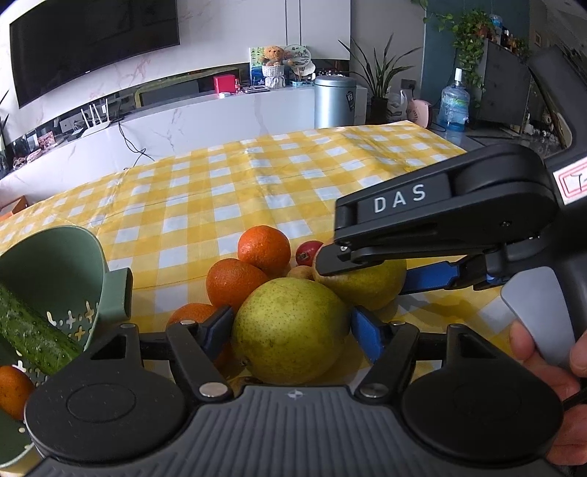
Input: Need depth of the green colander @ <73, 272> from the camera. Answer in centimeters. Return JSON.
Output: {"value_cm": 17.6}
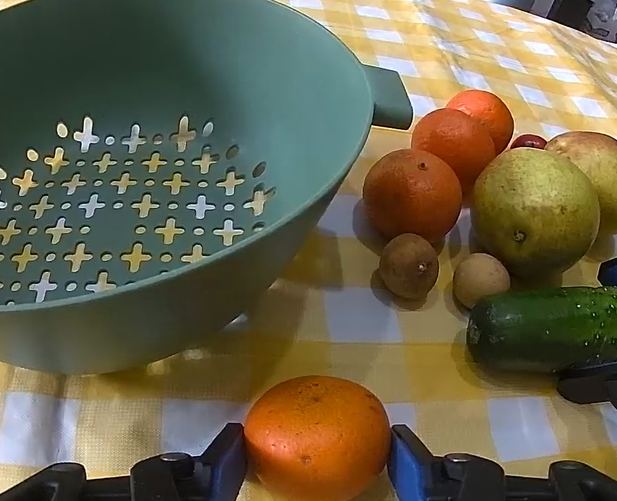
Input: Need depth of the orange @ <318, 440> from the camera. Answer in centimeters. Return JSON.
Output: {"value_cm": 12.7}
